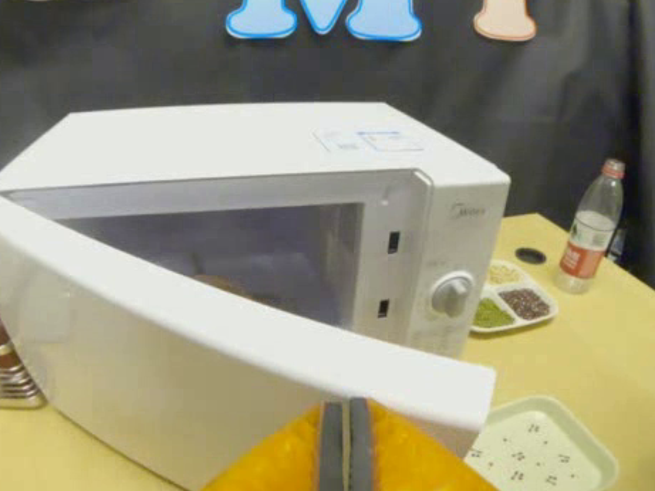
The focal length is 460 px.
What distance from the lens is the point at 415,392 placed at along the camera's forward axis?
0.485 feet

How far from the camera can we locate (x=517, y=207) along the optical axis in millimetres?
1012

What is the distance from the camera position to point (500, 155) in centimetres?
93.5

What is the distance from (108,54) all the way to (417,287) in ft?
1.936

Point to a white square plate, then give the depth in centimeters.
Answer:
(542, 453), 39.2 centimeters

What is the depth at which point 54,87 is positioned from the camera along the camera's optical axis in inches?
22.33

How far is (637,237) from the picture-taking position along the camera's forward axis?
3.137ft

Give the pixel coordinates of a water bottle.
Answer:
(591, 229)

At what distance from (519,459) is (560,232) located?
2.066 ft

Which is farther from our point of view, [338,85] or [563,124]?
[563,124]

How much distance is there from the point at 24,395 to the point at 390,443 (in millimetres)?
459

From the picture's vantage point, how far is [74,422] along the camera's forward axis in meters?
0.400

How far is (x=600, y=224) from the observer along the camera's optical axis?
59.5cm

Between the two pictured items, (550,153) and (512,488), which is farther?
(550,153)

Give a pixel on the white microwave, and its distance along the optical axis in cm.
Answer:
[243, 141], 41.3 cm

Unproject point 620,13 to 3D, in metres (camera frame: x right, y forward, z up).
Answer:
(0.743, 0.829, 0.649)

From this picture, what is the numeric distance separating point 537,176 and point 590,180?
0.613 ft

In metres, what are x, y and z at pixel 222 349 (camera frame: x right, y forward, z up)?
(-0.040, 0.168, -0.046)

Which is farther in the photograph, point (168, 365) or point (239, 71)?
point (239, 71)

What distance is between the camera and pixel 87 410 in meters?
0.318
